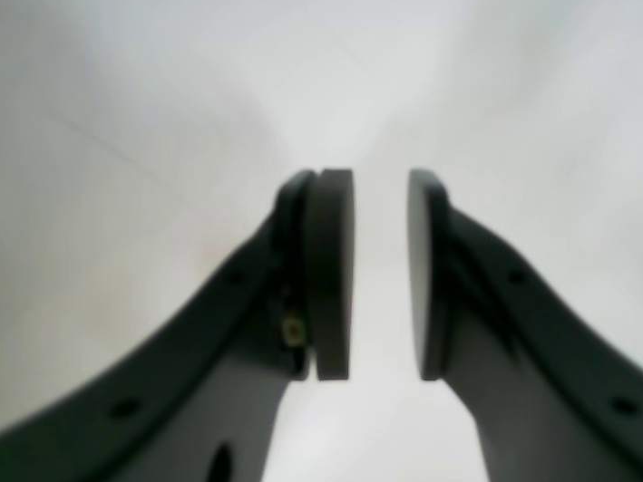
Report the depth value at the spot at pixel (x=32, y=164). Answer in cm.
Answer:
19.9cm.
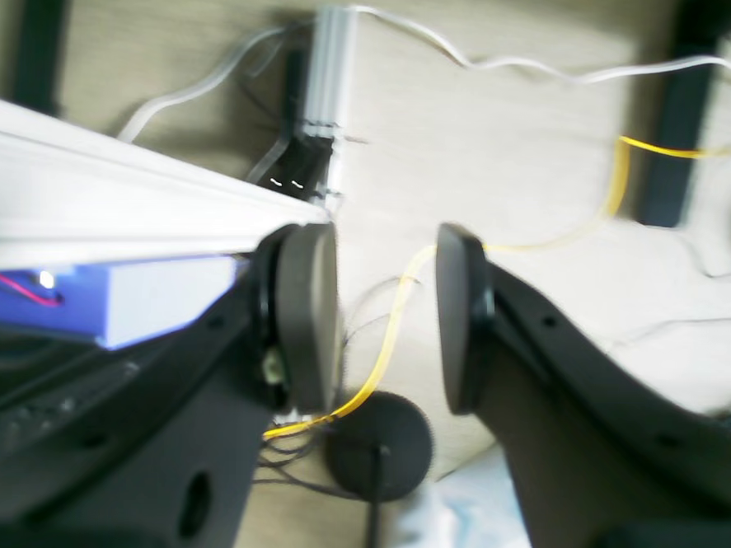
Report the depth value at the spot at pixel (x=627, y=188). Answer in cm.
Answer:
76.3cm.
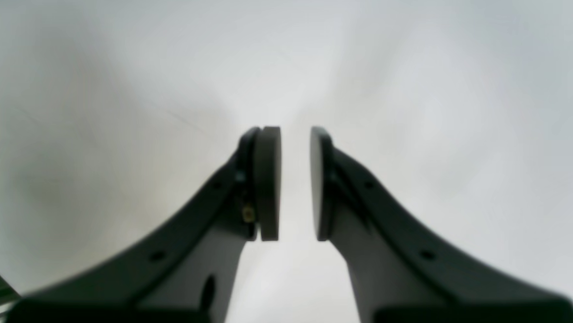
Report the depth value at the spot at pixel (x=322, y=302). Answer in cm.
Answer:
19.8cm.
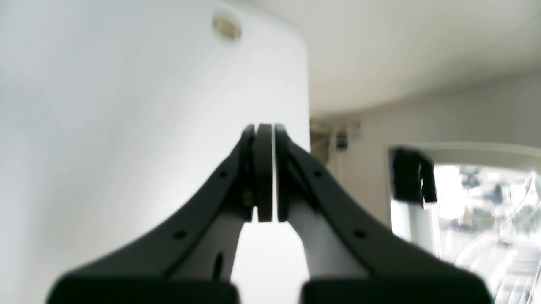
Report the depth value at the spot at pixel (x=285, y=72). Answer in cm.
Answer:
57.8cm.
